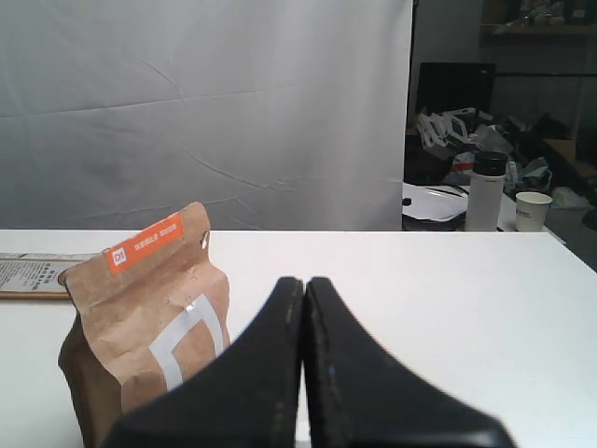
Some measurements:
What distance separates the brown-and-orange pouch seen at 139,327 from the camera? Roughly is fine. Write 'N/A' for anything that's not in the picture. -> 295 millimeters.
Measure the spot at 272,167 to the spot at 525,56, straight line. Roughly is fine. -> 2712 millimeters.
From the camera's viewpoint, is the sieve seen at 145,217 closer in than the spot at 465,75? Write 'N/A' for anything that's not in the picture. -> N/A
